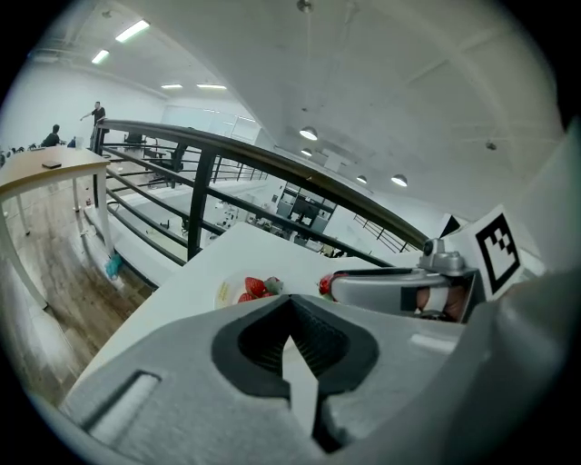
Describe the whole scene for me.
This is a wide, fisheye view of a bright indoor space with pale walls and ceiling lights. A gripper is in the foreground over a white table with red fruit on it. Behind it, a dark railing runs across the view, and a couple of people are in the background on the left.
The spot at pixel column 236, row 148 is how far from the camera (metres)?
0.5
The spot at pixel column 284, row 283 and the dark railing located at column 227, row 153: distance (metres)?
0.5
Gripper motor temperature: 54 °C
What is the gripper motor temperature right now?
The gripper motor temperature is 54 °C.
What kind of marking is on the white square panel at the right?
It has a black and white blocky marker pattern, like a fiducial tag.
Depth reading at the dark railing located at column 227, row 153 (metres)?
0.5
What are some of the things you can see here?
I can see a gripper, some red strawberries, a white table, a dark railing, a wooden-topped table, ceiling lights and people in the background.
